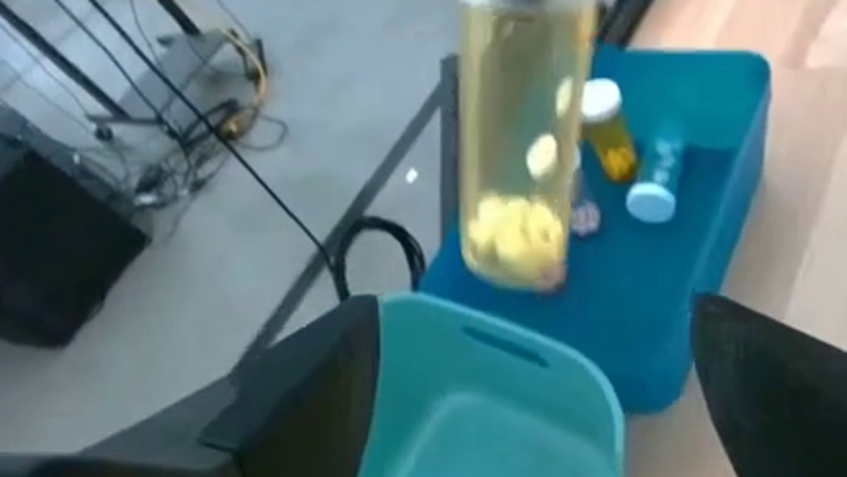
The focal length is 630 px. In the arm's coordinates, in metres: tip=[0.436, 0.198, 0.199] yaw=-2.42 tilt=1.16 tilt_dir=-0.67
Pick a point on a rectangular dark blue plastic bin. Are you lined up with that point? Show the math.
Rectangular dark blue plastic bin: pixel (694, 180)
Spot straight below the gripper: below the picture
Offset right in the picture: about 0.044 m
Offset up in the picture: about 0.209 m
Picture right, in the arm's axes = (cos(yaw), sin(yaw)) = (cos(-2.42), sin(-2.42)) = (-0.751, -0.661)
Picture up, in the arm's axes = (-sin(yaw), cos(yaw)) = (0.661, -0.751)
Move = offset right * picture right + offset up * picture up = 0.044 * (-0.751, -0.661) + 0.209 * (0.661, -0.751) = (0.105, -0.186) m
New position = tip + move = (0.436, 0.198) + (0.105, -0.186) = (0.541, 0.012) m
Length of the move = sqrt(0.105^2 + (-0.186)^2) = 0.214 m
Lined up (within 0.02 m)? 0.214 >= 0.02, so no
